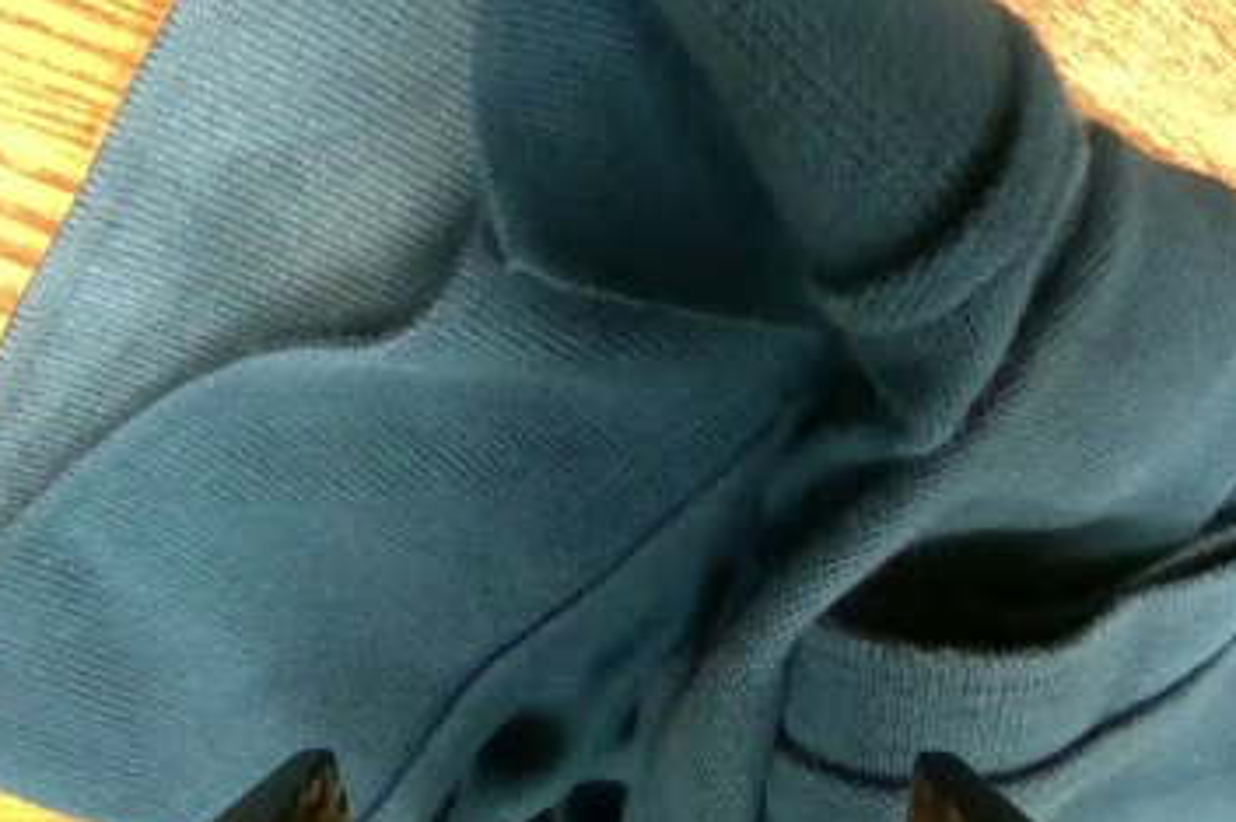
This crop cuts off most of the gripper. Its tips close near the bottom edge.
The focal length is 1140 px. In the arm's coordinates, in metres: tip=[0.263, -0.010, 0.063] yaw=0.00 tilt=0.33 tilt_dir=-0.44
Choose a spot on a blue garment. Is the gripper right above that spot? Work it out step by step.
Blue garment: at (653, 424)
Where the gripper would land: (472, 368)
Gap right in the picture ≈ 0.025 m
Gap up in the picture ≈ -0.012 m
Picture right, in the arm's axes = (cos(yaw), sin(yaw)) = (cos(0.00), sin(0.00)) = (1.000, 0.000)
Picture up, in the arm's axes = (-sin(yaw), cos(yaw)) = (0.000, 1.000)
Move = gap right * picture right + gap up * picture up = 0.025 * (1.000, 0.000) + (-0.012) * (0.000, 1.000) = (0.025, -0.012) m
New position = tip + move = (0.263, -0.010) + (0.025, -0.012) = (0.288, -0.022) m
Length of the move = sqrt(0.025^2 + (-0.012)^2) = 0.028 m
Lined up (within 0.02 m)? 0.028 >= 0.02, so no
